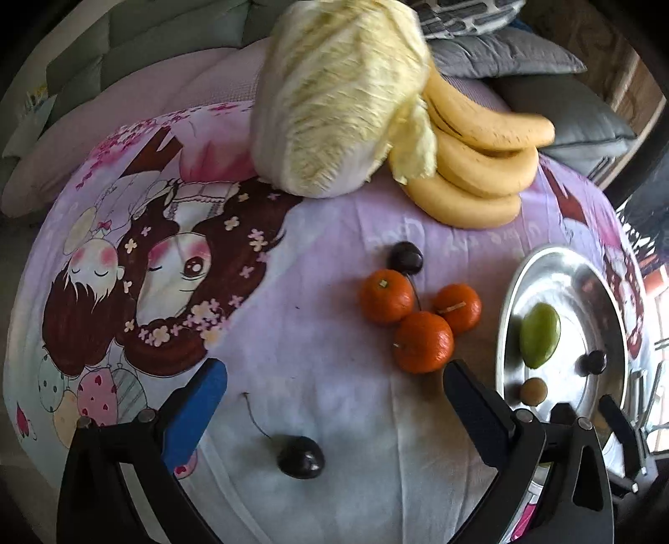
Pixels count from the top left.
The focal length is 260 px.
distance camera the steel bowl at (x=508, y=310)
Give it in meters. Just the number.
0.153
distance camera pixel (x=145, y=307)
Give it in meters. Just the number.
0.176
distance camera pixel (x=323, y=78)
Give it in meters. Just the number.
0.099
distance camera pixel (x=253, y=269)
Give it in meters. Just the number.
0.190
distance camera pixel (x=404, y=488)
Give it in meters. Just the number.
0.133
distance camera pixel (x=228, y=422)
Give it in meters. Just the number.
0.149
